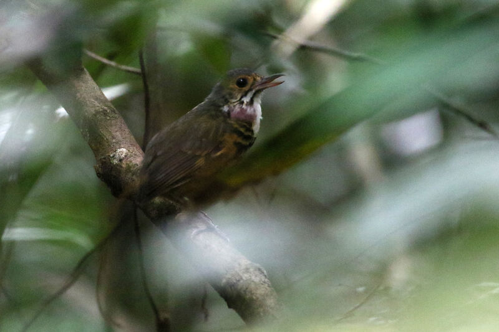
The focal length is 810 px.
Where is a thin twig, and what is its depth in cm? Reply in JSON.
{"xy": [159, 317], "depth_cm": 57.3}
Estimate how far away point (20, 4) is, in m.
0.447
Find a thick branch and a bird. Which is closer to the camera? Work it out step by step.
Thick branch: at (123, 179), depth: about 54.0 cm
Bird: at (204, 139), depth: about 63.1 cm
Compare the depths: 54.0 < 63.1
Closer: thick branch
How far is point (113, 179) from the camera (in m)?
0.534
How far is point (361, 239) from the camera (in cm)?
30.7
